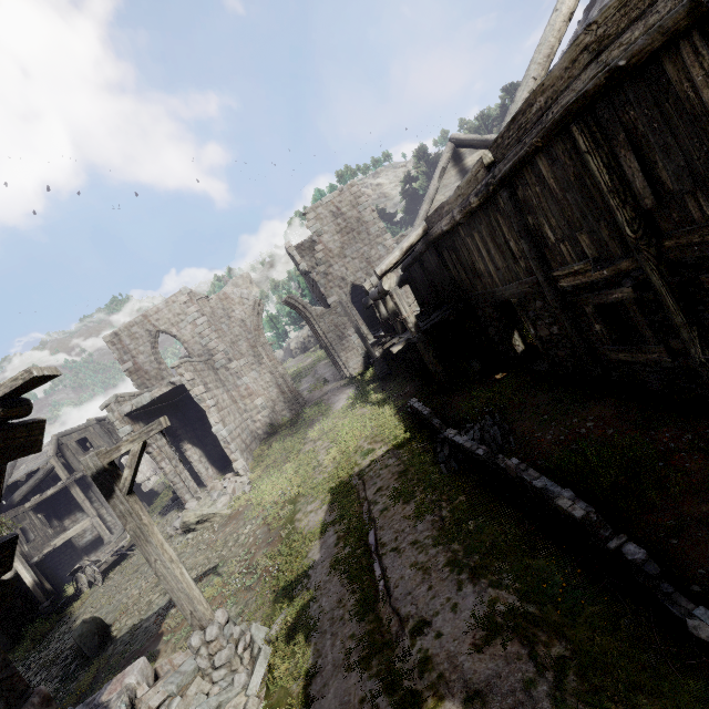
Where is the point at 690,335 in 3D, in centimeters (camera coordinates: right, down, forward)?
(500, -29, 527)

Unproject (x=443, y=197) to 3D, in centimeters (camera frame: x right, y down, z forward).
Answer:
(424, -745, 1684)

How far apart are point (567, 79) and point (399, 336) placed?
1018 cm

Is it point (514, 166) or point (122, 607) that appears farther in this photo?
point (122, 607)

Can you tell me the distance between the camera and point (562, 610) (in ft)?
14.2

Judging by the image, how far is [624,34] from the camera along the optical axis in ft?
13.6

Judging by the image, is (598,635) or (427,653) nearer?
(598,635)

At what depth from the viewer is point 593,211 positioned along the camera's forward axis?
19.2 ft

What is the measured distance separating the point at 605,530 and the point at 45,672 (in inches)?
665

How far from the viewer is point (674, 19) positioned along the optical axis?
362 cm

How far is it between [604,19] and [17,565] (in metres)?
27.6

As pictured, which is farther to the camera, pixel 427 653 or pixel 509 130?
pixel 509 130

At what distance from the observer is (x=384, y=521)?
793 cm

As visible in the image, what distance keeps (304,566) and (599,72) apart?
9967 millimetres

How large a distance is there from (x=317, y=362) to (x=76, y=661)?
3000cm

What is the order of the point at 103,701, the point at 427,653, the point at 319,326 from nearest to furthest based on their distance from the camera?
the point at 427,653 → the point at 103,701 → the point at 319,326

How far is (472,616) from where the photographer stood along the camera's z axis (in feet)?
15.5

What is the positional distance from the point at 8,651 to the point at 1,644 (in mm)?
1779

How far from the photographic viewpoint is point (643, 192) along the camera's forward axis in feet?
15.9

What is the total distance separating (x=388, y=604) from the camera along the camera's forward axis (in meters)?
5.88

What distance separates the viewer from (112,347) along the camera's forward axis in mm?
21984

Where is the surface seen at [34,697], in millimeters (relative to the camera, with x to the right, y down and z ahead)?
(-4120, 4420, 4570)

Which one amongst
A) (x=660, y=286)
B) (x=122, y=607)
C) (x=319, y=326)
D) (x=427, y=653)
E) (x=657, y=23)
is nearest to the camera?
(x=657, y=23)
